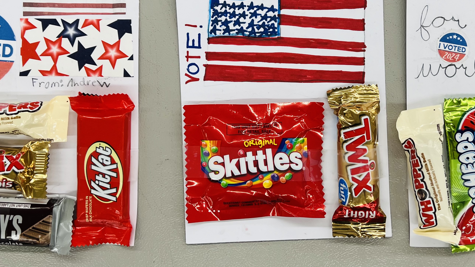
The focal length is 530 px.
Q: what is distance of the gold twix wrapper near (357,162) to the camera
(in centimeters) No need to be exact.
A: The camera's distance to the gold twix wrapper near (357,162) comes out to 32 centimetres.
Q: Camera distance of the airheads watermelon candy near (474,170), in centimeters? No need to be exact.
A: The distance between the lens and the airheads watermelon candy near (474,170) is 32 centimetres.
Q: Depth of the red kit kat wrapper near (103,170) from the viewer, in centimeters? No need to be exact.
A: From where the picture was taken, the red kit kat wrapper near (103,170) is about 32 centimetres away.
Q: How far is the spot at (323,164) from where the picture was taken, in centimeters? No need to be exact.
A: The camera sees the spot at (323,164) at a depth of 33 centimetres.
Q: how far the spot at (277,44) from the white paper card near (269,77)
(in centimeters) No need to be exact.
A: The spot at (277,44) and the white paper card near (269,77) are 2 centimetres apart.
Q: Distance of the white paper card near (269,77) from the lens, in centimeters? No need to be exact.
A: The white paper card near (269,77) sits 33 centimetres from the camera.
